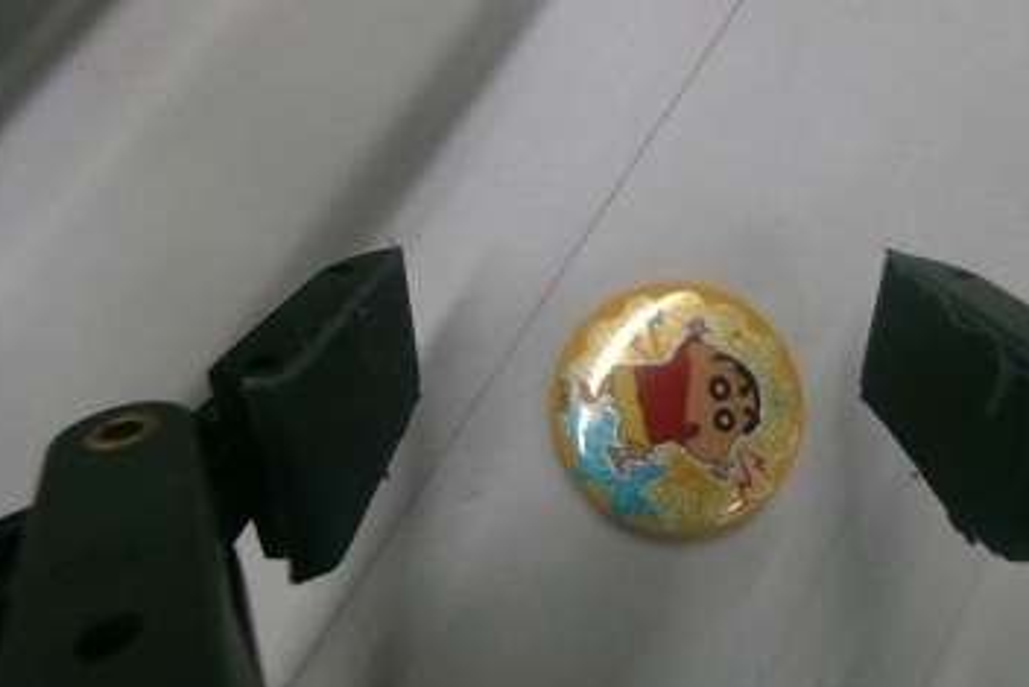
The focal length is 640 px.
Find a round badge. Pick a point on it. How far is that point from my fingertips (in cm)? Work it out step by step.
Where the fingertips would meet: pixel (627, 323), depth: about 10.8 cm
Round badge: pixel (679, 413), depth: about 10.9 cm
Forward = object depth - fingertip depth = 10.9 - 10.8 = 0.1 cm
Right of the fingertips: about 0.9 cm
Down from the fingertips: about 1.5 cm
Total distance = sqrt(forward^2 + right^2 + down^2) = sqrt(0.1^2 + 0.9^2 + 1.5^2) = 1.8 cm
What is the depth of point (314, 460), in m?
0.072
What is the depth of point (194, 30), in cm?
12.3
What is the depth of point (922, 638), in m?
0.110
